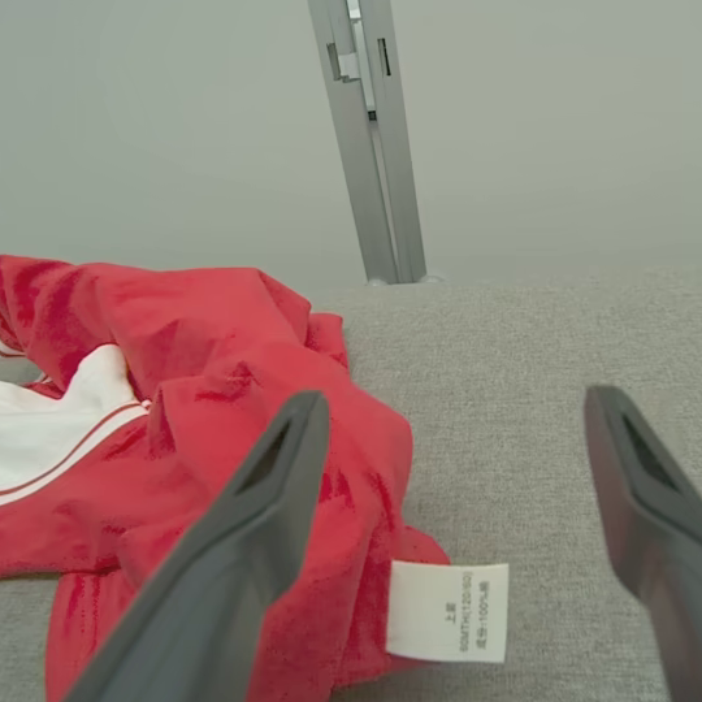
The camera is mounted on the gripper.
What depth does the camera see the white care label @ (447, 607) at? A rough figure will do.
7 inches from the camera.
